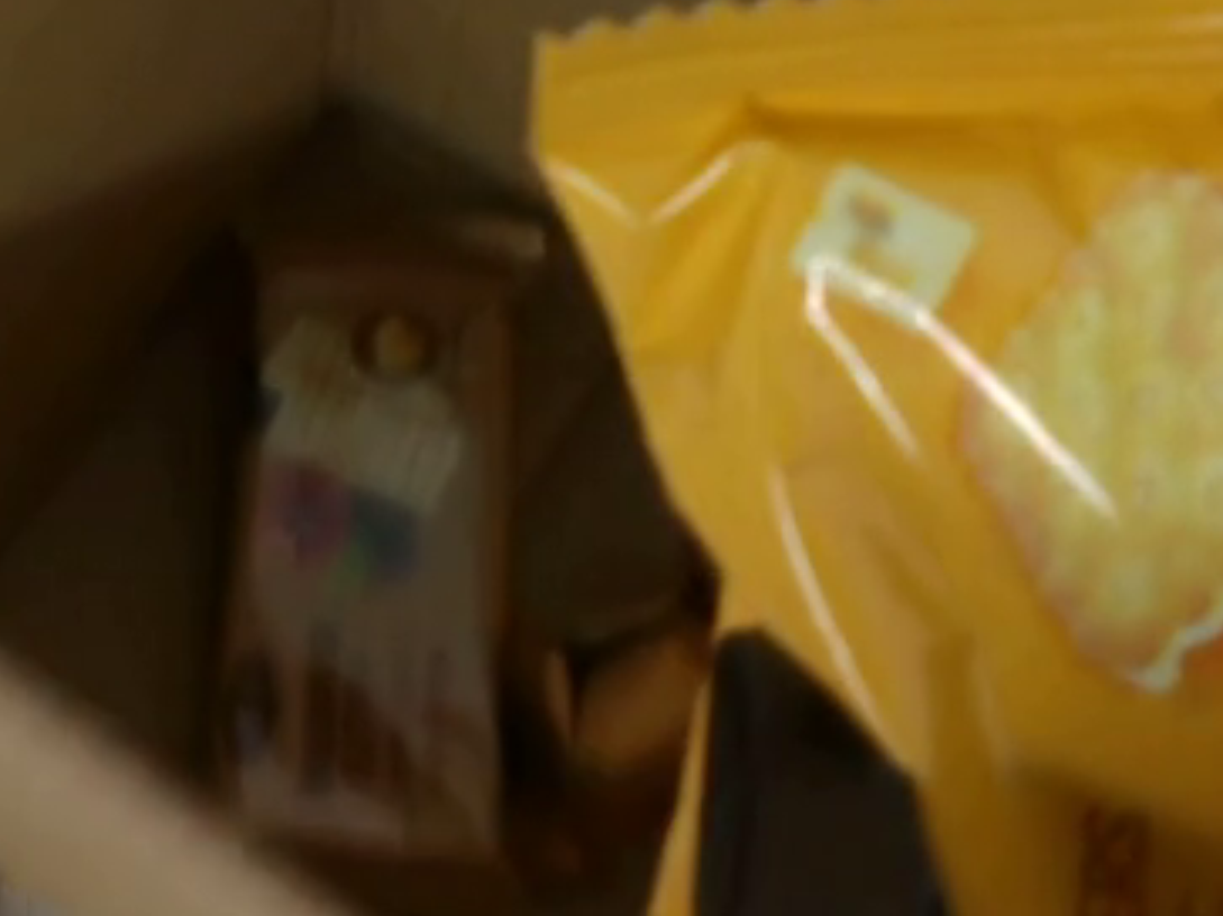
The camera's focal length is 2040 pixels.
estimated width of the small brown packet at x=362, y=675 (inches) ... 1.9
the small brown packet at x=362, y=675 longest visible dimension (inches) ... 4.8
